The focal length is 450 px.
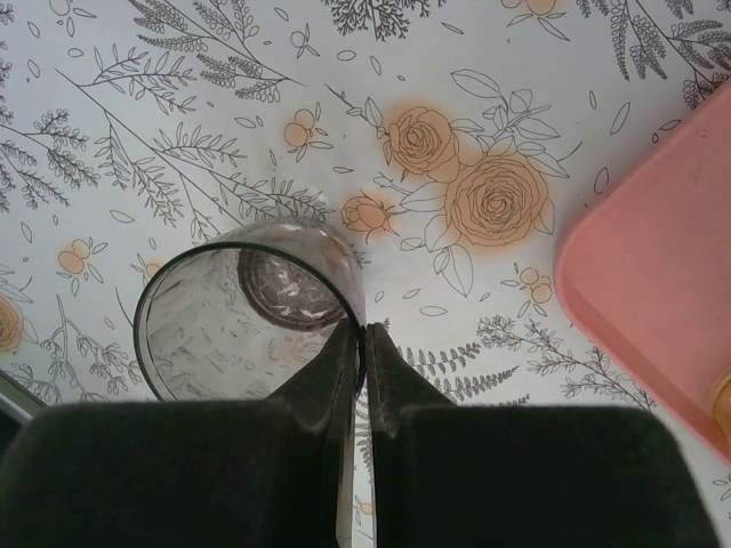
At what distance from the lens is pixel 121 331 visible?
0.232 metres

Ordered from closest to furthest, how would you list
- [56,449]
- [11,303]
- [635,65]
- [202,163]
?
[56,449], [635,65], [202,163], [11,303]

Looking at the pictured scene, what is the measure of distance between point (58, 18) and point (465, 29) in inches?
6.48

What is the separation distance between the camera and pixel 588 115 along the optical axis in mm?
178

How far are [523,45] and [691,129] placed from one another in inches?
2.84

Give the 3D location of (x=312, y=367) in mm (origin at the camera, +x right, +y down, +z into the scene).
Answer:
(-12, 21, 101)

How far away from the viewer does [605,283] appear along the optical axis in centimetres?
19.8

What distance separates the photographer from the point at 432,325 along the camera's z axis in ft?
0.708

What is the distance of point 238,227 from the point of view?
20.3cm

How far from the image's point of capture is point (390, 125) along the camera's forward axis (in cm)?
18.6

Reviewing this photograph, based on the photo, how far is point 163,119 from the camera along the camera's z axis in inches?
7.58

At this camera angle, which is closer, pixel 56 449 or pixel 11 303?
pixel 56 449

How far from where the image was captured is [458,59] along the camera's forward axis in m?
0.175

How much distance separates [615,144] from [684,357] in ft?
0.350

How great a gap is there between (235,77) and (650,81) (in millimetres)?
164

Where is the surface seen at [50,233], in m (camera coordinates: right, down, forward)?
(-0.154, -0.019, 0.216)

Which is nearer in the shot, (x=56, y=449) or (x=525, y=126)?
(x=56, y=449)

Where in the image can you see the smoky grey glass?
(247, 314)
